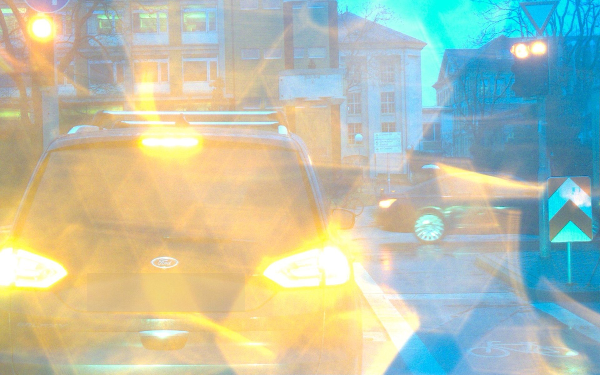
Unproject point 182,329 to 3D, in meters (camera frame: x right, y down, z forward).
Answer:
(-0.51, 0.64, 4.70)

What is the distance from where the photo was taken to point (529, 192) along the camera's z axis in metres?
12.5

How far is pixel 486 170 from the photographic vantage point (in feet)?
41.3

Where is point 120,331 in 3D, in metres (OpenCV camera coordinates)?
(-0.78, 0.64, 4.69)

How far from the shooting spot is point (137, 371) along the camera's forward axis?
467 cm

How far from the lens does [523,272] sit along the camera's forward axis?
12455 millimetres

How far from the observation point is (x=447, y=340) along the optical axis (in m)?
12.6

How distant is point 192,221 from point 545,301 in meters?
8.37

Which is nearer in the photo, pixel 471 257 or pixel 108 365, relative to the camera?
pixel 108 365

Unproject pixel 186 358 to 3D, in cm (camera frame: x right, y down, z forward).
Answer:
(-49, 76, 467)

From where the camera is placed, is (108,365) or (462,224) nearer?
(108,365)

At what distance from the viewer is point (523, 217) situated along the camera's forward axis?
492 inches

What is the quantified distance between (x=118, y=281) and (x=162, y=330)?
0.96 feet

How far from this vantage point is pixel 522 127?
12.5 m

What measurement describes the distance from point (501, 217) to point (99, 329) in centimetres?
854

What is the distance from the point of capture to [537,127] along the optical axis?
1248cm

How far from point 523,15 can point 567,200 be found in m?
4.01

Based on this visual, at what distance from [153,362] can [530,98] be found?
341 inches

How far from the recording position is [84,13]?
12.6 metres

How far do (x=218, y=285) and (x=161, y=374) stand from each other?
454 mm

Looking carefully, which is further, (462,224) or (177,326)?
(462,224)
